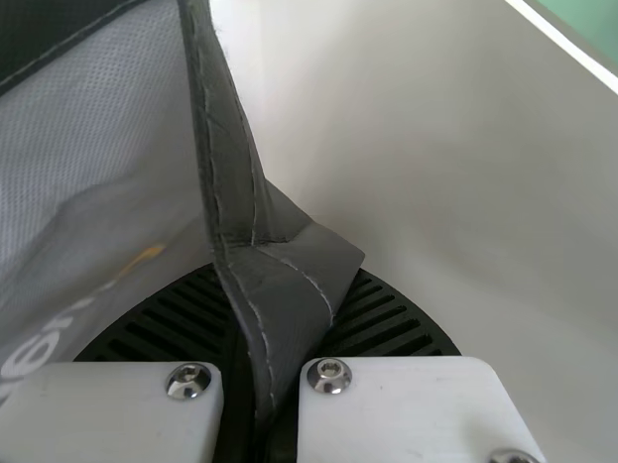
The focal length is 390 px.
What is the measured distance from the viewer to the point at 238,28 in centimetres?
33.0

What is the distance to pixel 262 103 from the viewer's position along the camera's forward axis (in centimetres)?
41.0

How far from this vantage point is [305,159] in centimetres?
38.6

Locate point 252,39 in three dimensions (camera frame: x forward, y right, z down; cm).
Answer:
(34.4, -5.0, -17.1)

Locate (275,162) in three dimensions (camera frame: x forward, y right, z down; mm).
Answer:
(469, -40, -83)

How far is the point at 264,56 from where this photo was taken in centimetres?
36.2

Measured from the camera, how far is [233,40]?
0.338m

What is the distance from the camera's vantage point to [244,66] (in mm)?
367

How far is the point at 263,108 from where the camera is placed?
41.5 cm

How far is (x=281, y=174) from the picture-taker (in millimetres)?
468

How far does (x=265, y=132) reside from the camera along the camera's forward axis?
448mm
